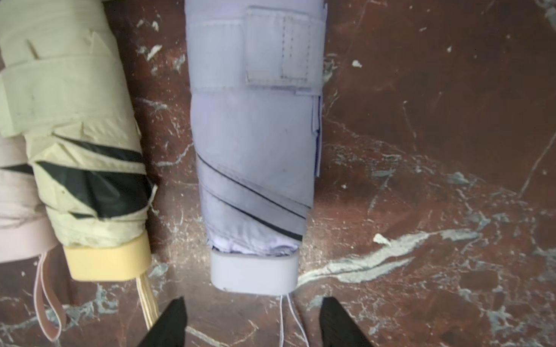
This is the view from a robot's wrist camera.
Operator: the point at x=64, y=63 vs the point at x=408, y=254, which is further away
Robot: the point at x=408, y=254
Operator: How far would I have to move to get from the point at x=197, y=67 to the lilac umbrella near x=254, y=140 in a straight line, in cm?
Robot: 4.4 cm
Operator: How far apart are the point at x=369, y=123 and the point at x=393, y=179 in real space, point to point, in cm?
Robot: 3.5 cm
Operator: Which of the point at x=369, y=123 or the point at x=197, y=67 is the shorter distance from the camera?
Robot: the point at x=197, y=67
